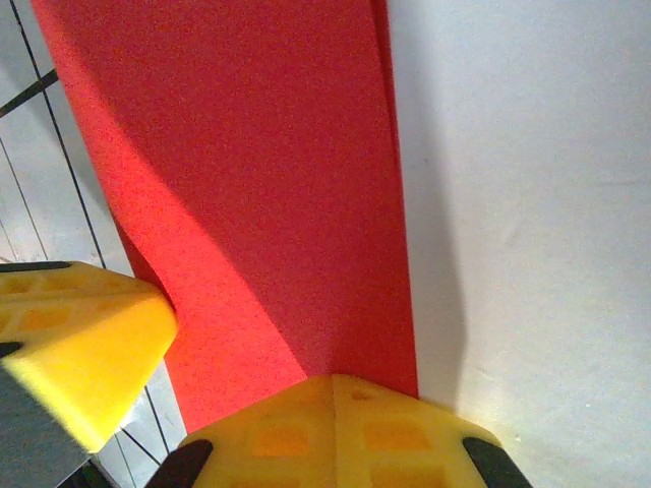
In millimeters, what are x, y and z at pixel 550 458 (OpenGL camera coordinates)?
(35, -33, -62)

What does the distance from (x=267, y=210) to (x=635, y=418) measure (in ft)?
0.23

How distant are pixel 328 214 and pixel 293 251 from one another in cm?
1.3

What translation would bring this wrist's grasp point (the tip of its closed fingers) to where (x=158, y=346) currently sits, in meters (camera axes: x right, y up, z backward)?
(-0.051, 0.006, -0.023)

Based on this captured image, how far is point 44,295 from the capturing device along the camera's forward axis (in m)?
0.11

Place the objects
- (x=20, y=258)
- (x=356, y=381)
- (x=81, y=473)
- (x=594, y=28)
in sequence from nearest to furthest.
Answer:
1. (x=594, y=28)
2. (x=356, y=381)
3. (x=20, y=258)
4. (x=81, y=473)

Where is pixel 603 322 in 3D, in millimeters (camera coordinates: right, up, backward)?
(36, -10, -51)

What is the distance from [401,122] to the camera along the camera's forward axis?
0.199 feet

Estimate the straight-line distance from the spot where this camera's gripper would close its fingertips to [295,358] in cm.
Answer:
1.3

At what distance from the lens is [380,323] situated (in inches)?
3.02

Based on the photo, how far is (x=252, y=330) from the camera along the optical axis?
0.10m

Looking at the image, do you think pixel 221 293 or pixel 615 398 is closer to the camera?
pixel 615 398

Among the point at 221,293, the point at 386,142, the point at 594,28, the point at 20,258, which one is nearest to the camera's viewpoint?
the point at 594,28

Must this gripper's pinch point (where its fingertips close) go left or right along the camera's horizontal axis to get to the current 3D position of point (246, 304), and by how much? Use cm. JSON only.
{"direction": "left", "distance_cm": 2.2}

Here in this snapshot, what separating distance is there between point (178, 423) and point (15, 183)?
0.569 ft

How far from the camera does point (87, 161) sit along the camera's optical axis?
14.8 cm

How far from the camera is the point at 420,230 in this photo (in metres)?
0.06

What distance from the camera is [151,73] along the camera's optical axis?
0.09 meters

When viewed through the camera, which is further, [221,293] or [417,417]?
[221,293]

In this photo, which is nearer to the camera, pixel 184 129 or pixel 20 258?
pixel 184 129

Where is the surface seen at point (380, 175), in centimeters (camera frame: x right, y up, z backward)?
(0.9, 1.2, -6.6)

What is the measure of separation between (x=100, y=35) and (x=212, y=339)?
86 mm

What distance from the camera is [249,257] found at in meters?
0.09

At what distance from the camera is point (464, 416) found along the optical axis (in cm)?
7.1

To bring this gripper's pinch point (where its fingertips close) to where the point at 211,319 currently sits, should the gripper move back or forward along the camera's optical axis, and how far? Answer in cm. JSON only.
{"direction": "forward", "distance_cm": 2.1}
